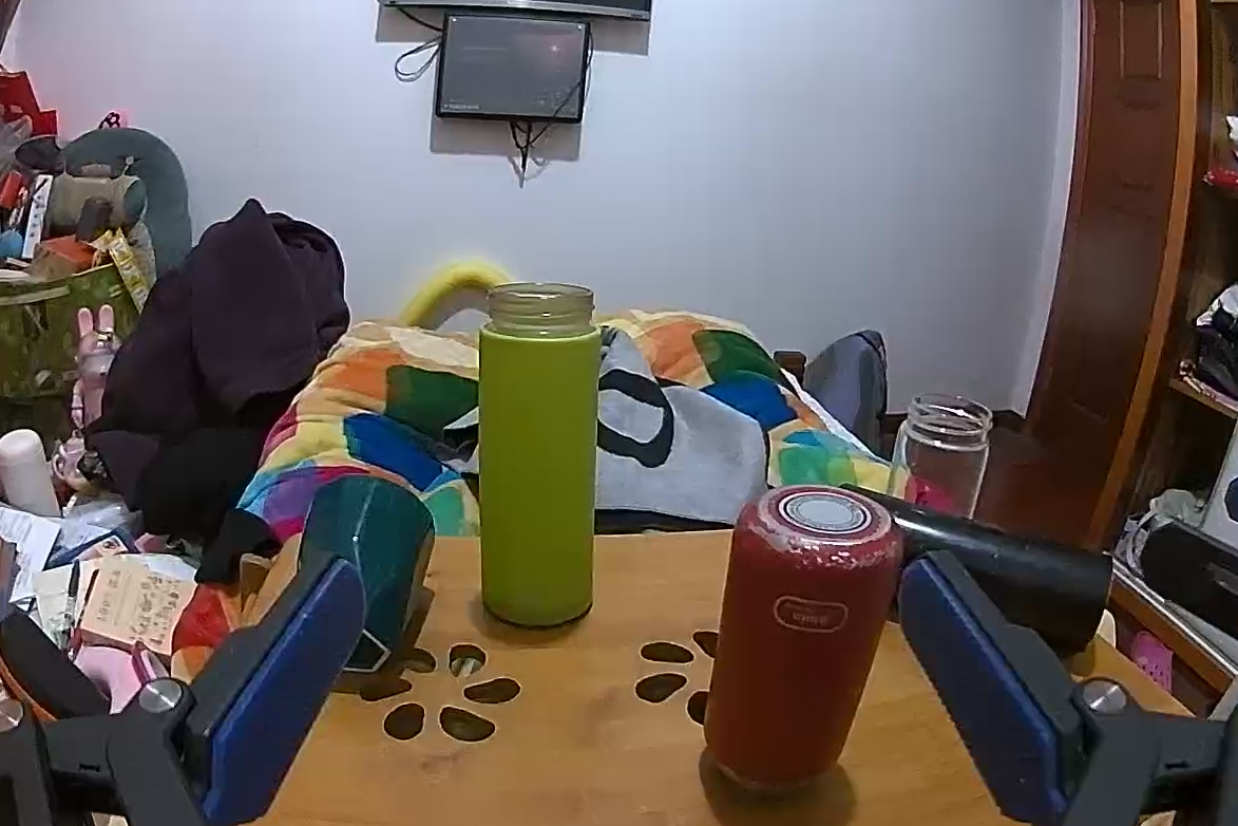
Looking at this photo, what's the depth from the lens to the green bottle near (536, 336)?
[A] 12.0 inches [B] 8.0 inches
A
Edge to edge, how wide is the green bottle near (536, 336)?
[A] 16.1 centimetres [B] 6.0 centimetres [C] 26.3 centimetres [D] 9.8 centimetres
B
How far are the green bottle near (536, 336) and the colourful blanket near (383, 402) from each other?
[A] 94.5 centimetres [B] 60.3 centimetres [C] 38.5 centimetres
B
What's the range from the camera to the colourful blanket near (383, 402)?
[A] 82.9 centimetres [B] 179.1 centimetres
A
